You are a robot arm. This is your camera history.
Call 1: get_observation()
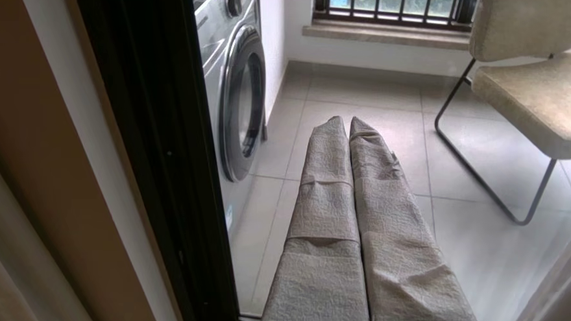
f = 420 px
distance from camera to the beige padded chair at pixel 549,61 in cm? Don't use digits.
one hundred fifty-six centimetres
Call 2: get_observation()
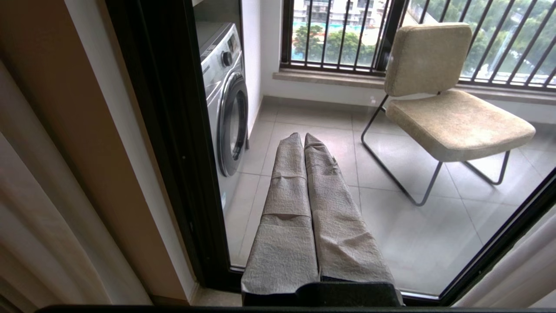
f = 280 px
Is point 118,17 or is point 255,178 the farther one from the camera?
point 255,178
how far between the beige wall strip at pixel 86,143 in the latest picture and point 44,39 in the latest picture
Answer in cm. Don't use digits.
nineteen centimetres
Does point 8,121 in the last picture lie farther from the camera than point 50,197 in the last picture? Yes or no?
no
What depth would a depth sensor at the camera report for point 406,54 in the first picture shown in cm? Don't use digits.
one hundred ninety-eight centimetres
